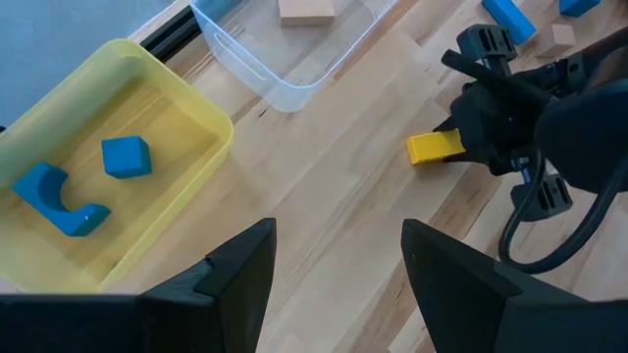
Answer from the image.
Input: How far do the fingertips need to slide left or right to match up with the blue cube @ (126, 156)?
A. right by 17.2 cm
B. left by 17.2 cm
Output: B
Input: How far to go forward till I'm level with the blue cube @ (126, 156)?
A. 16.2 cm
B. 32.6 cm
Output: A
